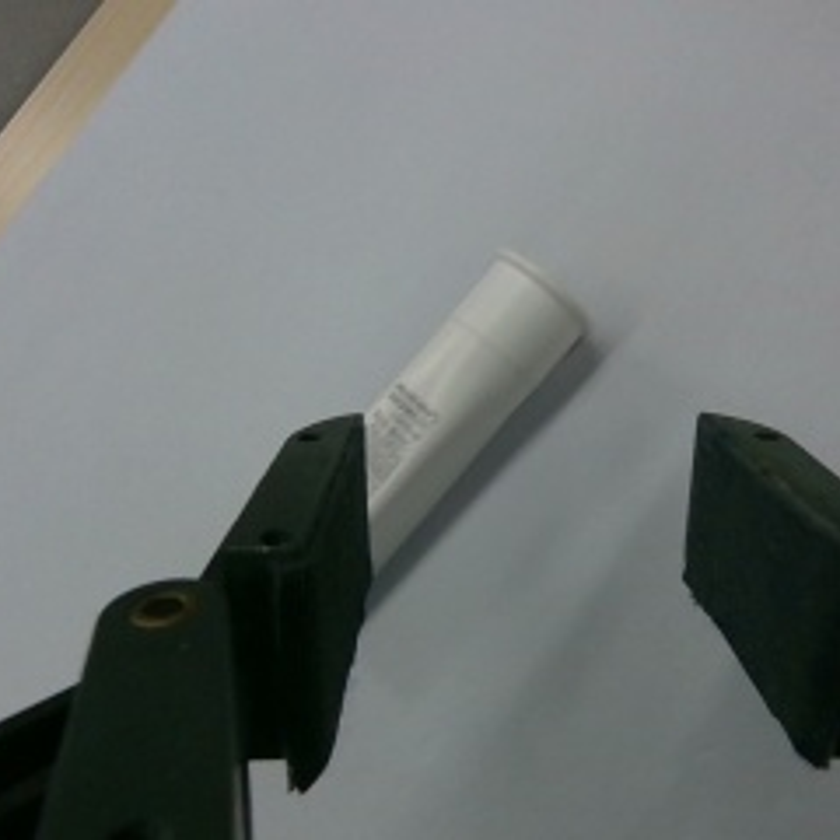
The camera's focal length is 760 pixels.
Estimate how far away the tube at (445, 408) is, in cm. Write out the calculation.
Physical size ≈ 2.3 cm
Edge pixels: (403, 371), (485, 442)
Size in the image = sqrt((485 - 403)^2 + (442 - 371)^2) = 108 px
Distance from the camera = focal length * physical size / size in the image = 760 * 2.3 / 108 = 16.2 cm
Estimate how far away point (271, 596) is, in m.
0.07
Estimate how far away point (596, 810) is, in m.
0.14
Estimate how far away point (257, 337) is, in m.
0.21
